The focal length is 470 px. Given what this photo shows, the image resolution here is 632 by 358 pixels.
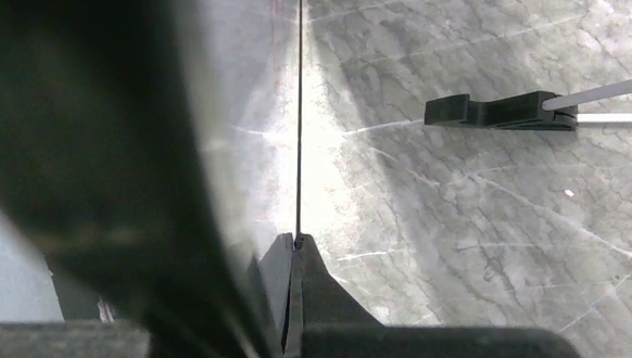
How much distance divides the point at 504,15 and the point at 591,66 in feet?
0.17

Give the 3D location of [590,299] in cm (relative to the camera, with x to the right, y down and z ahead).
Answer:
(13.7, 6.1, 23.6)

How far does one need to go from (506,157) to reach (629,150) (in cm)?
5.6

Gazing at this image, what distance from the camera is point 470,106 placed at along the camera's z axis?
0.860ft

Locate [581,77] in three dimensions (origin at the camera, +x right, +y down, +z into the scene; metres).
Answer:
(0.137, -0.052, 0.244)

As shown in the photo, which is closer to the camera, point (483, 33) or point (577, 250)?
point (577, 250)

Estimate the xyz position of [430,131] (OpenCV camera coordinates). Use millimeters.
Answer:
(66, -27, 275)

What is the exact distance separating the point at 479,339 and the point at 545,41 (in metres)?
0.26

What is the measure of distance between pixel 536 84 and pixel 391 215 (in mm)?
107

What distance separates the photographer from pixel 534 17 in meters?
0.26

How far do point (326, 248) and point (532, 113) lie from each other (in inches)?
5.51

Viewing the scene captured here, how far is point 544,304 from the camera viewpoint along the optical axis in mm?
244

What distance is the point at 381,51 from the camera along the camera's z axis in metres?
0.29

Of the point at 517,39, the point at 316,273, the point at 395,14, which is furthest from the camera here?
the point at 395,14

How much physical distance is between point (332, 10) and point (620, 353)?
9.83 inches

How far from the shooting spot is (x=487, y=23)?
0.871 feet

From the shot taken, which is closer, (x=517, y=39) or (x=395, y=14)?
(x=517, y=39)

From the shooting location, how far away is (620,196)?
0.23 meters

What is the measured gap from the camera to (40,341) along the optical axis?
34mm

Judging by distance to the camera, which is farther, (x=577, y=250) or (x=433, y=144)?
(x=433, y=144)

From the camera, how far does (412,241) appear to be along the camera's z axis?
0.901 ft

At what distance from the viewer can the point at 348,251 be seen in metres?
0.29

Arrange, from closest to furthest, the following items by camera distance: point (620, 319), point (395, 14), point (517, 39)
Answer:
point (620, 319), point (517, 39), point (395, 14)
